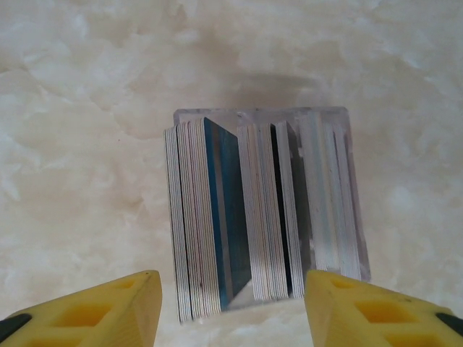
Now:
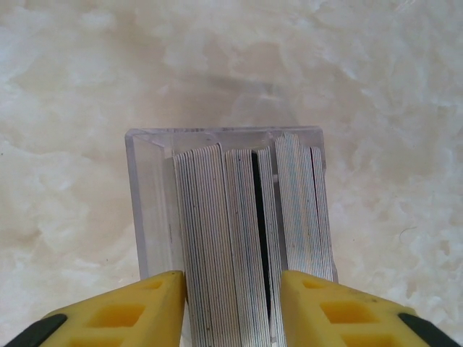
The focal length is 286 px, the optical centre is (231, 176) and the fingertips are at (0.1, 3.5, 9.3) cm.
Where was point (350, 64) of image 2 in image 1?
[412, 54]
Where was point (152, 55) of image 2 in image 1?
[228, 59]
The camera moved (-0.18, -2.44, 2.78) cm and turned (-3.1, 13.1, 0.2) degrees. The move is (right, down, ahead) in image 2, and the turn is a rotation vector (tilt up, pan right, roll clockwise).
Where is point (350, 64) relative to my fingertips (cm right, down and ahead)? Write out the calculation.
Same point in image 1: (412, 54)
Lens distortion: small, but the shift is too small to rely on once the turn is undone
Estimated depth ≈ 21.8 cm
Right of the camera = (x - centre x) · depth / focal length = (350 - 231) · 21.8 / 286 = 9.1 cm
Down from the camera = (y - centre y) · depth / focal length = (64 - 176) · 21.8 / 286 = -8.5 cm
From the fingertips = (right, down, depth) - fingertips = (9.1, -8.5, 21.8) - (0.1, 3.5, 9.3) = (9.0, -12.0, 12.5) cm
Between the fingers? no
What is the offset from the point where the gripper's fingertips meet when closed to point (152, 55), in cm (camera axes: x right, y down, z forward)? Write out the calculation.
Same point in image 1: (228, 59)
Lens distortion: small
Without the rotation = (228, 59) rotated by (3.1, -13.1, -0.2) degrees = (160, 37)
Disparity in y = 37 - 55 = -18 px
Pixels from centre = 37 - 176 = -139 px
Depth = (focal length · move down - pixels from centre · move ahead) / disparity = (286 · (-2.44) - (-139) · 2.78) / (-18) = (-697.84 - (-386.42)) / (-18) = -311.42 / (-18) = 17.3 cm
Right of the camera = (x - centre x) · depth / focal length = (152 - 231) · 17.3 / 286 = -4.8 cm
Down from the camera = (y - centre y) · depth / focal length = (55 - 176) · 17.3 / 286 = -7.3 cm
From the fingertips = (right, down, depth) - fingertips = (-4.8, -7.3, 17.3) - (0.1, 3.5, 9.3) = (-4.9, -10.8, 8.0) cm
Between the fingers? no
